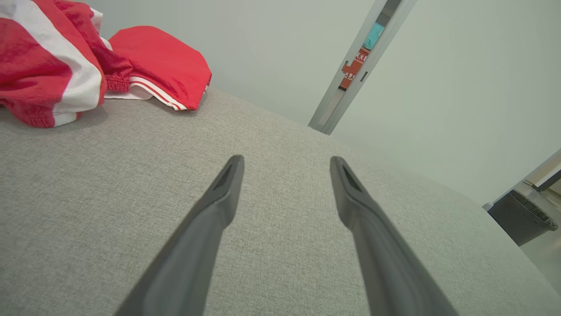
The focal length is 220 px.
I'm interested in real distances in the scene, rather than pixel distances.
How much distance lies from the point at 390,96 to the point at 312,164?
0.542 m

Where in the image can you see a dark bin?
[522,219]

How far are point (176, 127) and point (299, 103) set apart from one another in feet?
1.750

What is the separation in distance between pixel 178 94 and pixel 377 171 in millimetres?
392

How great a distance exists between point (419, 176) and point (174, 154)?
1.835 ft

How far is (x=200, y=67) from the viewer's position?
0.377 meters

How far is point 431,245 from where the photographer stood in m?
0.315

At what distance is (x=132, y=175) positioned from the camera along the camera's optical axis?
21.5 centimetres

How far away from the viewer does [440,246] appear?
0.321m

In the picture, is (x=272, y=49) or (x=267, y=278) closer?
(x=267, y=278)

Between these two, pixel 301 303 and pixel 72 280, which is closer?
pixel 72 280

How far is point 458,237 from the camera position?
366 mm

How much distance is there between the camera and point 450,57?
655 mm

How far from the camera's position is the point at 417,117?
2.531 feet

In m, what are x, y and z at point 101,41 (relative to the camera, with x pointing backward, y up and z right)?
(-0.252, 0.135, -0.219)

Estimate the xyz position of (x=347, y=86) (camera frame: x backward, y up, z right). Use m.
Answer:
(-0.727, 0.220, 0.230)

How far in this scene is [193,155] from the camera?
26.5cm

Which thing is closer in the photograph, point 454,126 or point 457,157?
point 454,126
